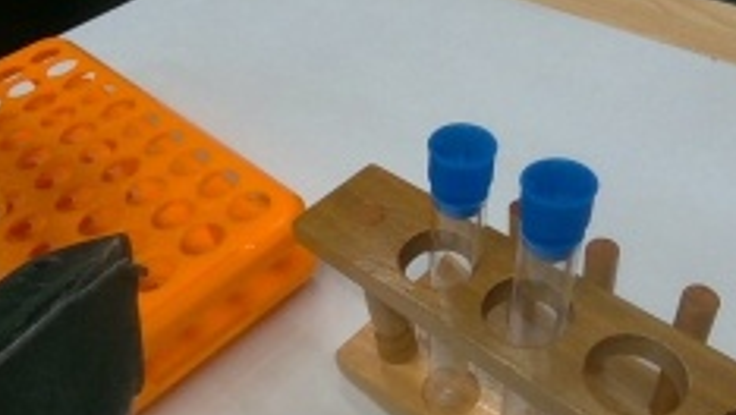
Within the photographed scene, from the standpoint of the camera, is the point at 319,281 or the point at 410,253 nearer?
the point at 410,253

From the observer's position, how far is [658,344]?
0.156 m

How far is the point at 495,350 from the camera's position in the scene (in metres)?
0.163

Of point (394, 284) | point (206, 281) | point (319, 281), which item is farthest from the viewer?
point (319, 281)

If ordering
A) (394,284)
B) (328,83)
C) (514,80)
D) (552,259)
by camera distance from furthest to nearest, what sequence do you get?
(328,83) → (514,80) → (394,284) → (552,259)

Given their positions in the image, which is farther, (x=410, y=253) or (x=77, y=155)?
(x=77, y=155)

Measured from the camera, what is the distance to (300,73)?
1.427 ft

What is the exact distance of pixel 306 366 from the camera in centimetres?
27.2

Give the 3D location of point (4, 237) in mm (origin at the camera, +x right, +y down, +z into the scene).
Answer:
(-147, 12, 283)

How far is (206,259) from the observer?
0.254 m

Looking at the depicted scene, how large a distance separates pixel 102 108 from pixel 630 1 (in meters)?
0.354

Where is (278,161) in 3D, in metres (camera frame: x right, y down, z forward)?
(-0.048, -0.024, 0.373)

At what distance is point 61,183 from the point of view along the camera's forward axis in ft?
1.037

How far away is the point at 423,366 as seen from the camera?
0.804ft

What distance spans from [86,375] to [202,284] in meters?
0.178

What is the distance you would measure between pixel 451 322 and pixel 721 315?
5.65 inches

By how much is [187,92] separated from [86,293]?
0.384 metres

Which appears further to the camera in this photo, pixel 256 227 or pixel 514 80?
pixel 514 80

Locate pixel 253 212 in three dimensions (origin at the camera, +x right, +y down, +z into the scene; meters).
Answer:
(-0.046, 0.002, 0.282)

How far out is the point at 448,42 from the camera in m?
0.434

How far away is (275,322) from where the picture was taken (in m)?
0.291

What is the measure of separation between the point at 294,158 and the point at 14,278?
298 millimetres

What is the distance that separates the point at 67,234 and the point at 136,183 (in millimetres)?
35
